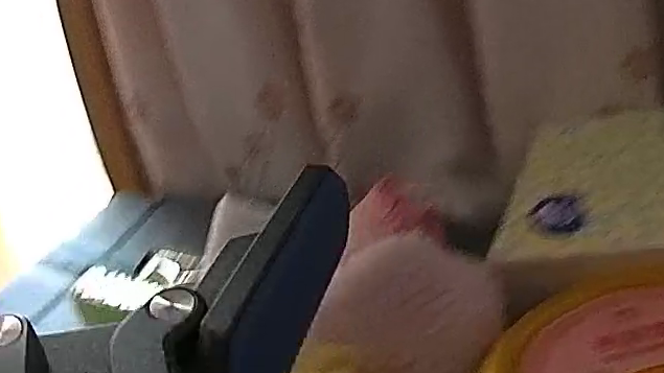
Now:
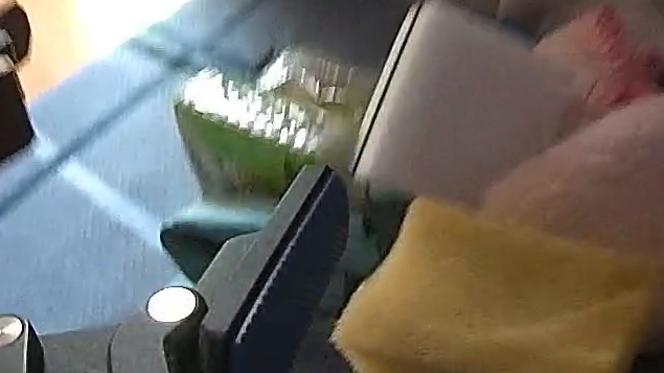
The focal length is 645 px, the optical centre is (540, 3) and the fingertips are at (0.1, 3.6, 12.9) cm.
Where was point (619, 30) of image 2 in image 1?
[401, 196]
